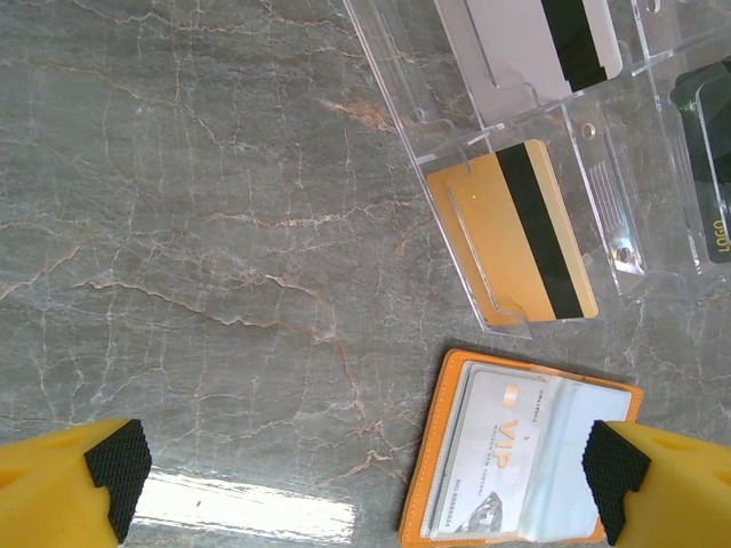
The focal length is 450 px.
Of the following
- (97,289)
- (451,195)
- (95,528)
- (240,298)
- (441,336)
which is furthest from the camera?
(441,336)

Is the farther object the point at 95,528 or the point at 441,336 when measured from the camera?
the point at 441,336

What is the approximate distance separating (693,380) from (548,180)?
248mm

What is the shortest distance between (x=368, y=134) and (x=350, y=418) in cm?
13.3

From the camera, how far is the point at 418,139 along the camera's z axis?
0.700 ft

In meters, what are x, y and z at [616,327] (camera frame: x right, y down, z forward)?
(0.163, 0.033, 0.284)

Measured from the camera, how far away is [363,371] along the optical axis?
0.214 meters

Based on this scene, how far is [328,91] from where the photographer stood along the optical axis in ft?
0.635

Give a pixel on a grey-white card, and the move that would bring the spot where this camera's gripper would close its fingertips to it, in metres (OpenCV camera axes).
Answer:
(525, 39), offset (0.063, -0.125, 0.078)

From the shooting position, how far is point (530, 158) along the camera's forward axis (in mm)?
181

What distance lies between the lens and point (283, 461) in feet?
0.665

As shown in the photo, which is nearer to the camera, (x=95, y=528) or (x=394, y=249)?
(x=95, y=528)

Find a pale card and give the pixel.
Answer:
[498, 450]

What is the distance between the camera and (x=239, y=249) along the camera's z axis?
18.5cm

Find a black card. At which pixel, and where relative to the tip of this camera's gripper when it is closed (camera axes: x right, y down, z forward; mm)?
(708, 159), offset (141, -82, 87)

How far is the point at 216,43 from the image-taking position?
0.569 feet

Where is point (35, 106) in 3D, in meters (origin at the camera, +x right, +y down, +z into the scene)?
(-0.111, -0.058, 0.153)

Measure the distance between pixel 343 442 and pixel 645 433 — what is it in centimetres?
15.4

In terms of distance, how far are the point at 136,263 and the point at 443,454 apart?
0.171 metres

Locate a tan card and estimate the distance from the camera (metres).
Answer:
[515,234], 0.200 metres

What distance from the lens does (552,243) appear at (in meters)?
0.194
